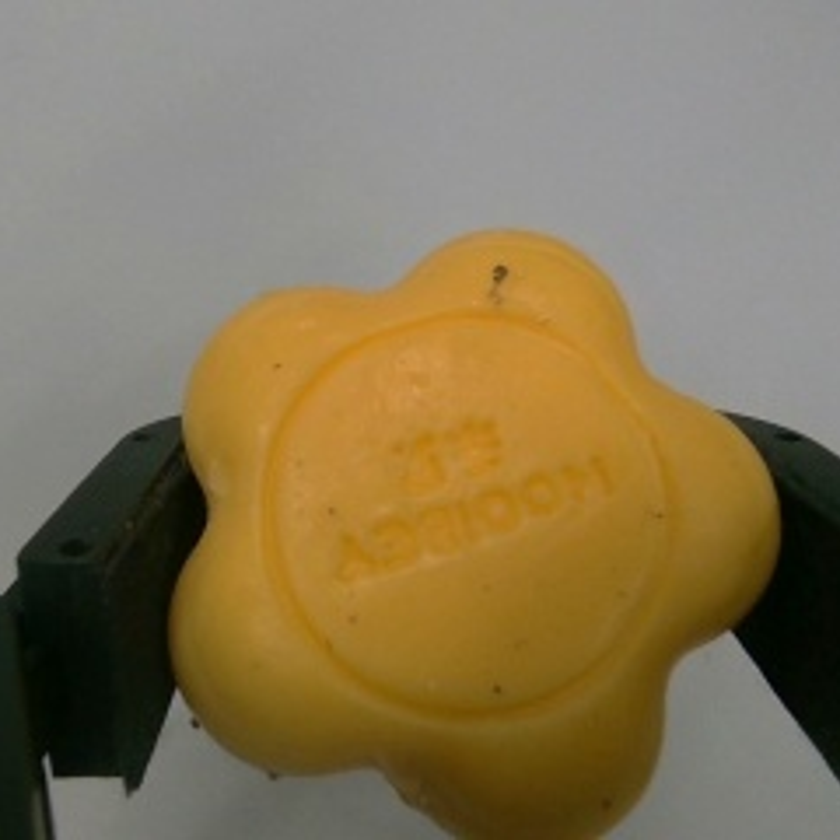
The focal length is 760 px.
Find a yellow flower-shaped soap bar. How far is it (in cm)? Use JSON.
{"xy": [491, 533], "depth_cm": 6.7}
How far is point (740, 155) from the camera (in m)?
0.20
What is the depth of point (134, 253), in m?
0.19
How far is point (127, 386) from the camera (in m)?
0.17
